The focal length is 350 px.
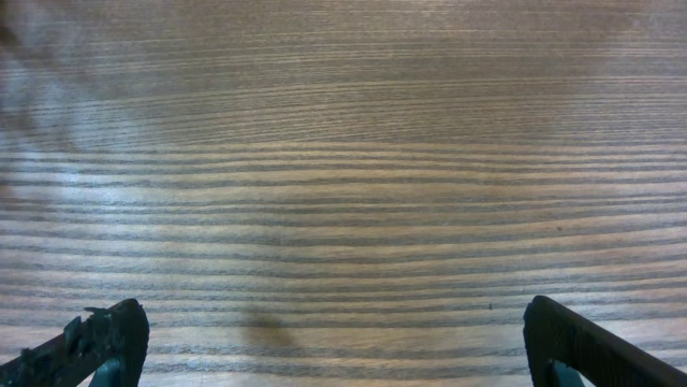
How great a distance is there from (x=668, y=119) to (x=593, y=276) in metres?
0.116

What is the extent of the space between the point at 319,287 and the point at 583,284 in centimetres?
13.7

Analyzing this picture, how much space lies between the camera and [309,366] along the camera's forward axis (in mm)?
157

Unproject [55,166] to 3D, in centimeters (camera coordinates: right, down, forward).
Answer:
(-14.2, -1.4, 16.8)

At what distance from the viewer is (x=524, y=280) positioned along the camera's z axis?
17.7 cm

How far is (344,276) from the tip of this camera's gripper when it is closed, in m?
0.074

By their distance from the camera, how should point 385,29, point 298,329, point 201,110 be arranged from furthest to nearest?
point 385,29 > point 201,110 > point 298,329

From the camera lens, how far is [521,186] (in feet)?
0.624

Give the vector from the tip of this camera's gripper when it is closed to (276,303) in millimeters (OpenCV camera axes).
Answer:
(-31, 17, 67)

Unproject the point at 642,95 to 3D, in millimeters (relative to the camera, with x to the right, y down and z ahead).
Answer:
(185, -62, 215)

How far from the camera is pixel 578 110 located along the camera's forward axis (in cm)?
20.7

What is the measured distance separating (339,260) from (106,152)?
128 millimetres

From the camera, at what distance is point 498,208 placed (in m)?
0.185

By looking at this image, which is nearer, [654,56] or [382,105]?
[382,105]

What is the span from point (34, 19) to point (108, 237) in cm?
13.0

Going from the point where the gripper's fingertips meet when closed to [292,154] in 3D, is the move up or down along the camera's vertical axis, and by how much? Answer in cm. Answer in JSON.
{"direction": "up", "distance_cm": 5.5}

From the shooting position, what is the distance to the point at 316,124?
0.188 m

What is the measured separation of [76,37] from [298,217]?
0.515 feet

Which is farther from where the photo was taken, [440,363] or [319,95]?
[319,95]

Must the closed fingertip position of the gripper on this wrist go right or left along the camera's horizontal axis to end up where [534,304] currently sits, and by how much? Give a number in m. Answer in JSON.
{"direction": "right", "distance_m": 0.049}

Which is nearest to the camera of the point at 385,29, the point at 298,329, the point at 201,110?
the point at 298,329

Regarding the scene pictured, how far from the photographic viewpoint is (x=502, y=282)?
17.6cm

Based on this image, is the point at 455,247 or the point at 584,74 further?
the point at 584,74

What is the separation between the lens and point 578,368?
0.225ft

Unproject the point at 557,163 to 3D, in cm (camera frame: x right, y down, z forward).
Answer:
(12.0, -1.7, 19.6)

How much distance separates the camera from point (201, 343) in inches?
6.09

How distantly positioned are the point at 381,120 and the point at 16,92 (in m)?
0.188
